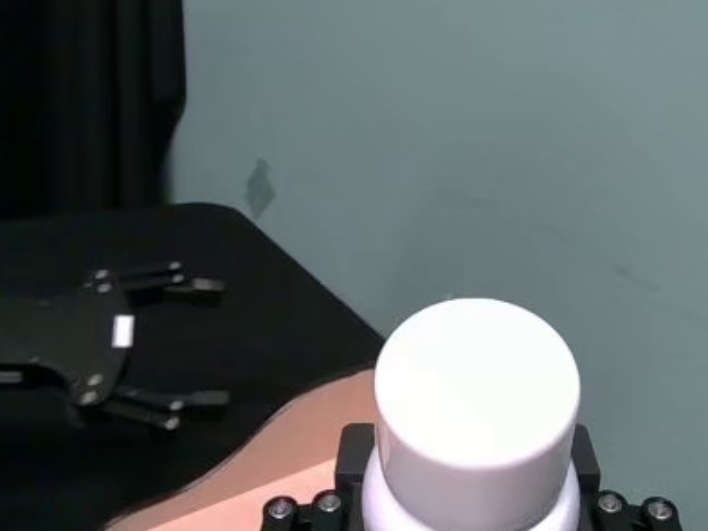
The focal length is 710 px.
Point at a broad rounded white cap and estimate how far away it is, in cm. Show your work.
Location: (501, 450)
Endpoints: (379, 418), (575, 418)
Span in pixels = 575 - 379 = 196 px
Physical span ≈ 3.2 cm
Depth = focal length × physical span / span in pixels = 710 × 3.2 / 196 = 11.6 cm
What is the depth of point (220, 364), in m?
0.595
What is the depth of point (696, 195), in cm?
41.9
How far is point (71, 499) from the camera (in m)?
0.439
